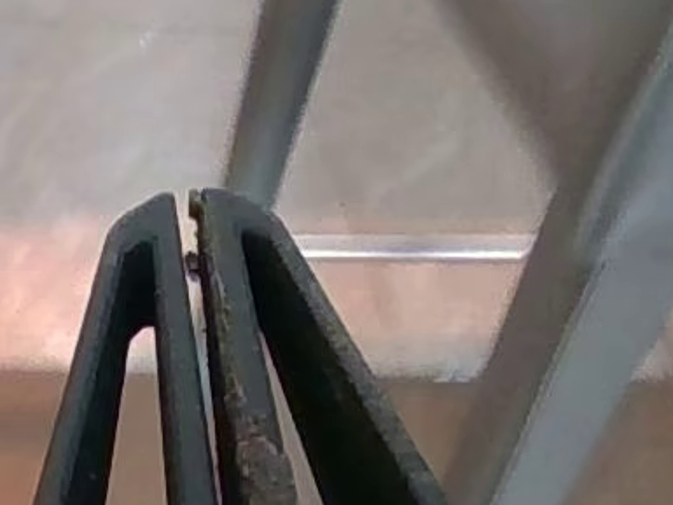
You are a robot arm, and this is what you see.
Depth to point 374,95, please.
approx. 1431 mm

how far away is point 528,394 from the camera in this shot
approx. 432 mm

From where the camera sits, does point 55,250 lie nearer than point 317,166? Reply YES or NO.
YES

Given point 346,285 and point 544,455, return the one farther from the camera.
point 346,285

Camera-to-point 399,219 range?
approx. 1254 mm

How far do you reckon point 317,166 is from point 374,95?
approx. 181 mm

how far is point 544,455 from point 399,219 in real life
approx. 816 mm

